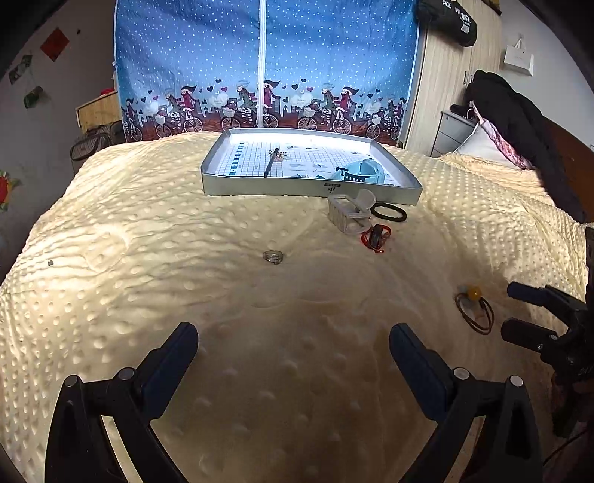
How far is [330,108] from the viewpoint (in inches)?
38.23

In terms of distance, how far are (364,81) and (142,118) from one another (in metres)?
1.12

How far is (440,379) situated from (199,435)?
105 millimetres

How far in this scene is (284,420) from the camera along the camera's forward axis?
86mm

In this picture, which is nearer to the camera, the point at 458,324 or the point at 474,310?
the point at 458,324

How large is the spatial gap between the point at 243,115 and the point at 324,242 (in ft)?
3.18

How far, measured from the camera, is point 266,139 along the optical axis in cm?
49.1

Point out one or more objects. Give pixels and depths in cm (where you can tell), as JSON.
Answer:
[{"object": "necklace", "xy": [475, 309]}, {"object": "silver ring", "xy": [273, 256]}, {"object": "small clear jewelry box", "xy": [349, 212]}, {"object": "shallow silver tray", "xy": [312, 187], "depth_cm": 31.8}, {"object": "black bracelet", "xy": [388, 212]}, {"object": "dark pen", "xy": [272, 160], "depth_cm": 35.2}]

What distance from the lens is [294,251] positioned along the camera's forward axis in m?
0.24

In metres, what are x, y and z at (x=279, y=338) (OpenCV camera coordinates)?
(-0.010, 0.055, 0.122)

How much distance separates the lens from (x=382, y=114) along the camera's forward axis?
3.389 ft

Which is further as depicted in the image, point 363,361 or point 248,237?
point 248,237

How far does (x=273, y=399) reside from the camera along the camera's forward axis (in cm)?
9.3

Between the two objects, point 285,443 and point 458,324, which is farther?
point 458,324

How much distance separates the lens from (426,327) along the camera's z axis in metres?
0.14

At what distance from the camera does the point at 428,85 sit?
94.4 cm

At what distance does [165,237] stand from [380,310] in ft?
0.69

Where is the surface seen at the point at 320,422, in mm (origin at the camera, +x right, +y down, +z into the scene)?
(12, 90, 88)
